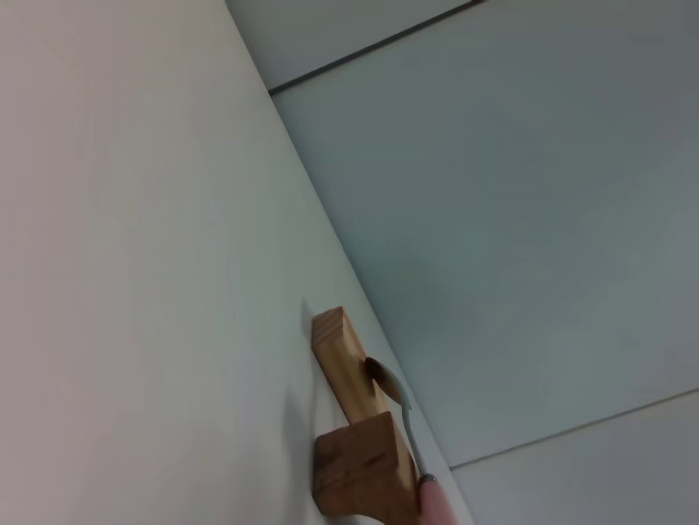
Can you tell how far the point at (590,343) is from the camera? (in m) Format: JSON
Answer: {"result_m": 0.573}
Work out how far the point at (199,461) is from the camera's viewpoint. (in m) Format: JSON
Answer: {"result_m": 0.144}
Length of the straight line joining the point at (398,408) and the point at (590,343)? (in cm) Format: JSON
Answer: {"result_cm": 20.6}
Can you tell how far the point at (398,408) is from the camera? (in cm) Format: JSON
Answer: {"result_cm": 46.6}
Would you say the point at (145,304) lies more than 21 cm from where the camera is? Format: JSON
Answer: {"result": false}
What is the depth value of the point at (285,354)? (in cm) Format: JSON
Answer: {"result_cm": 24.1}
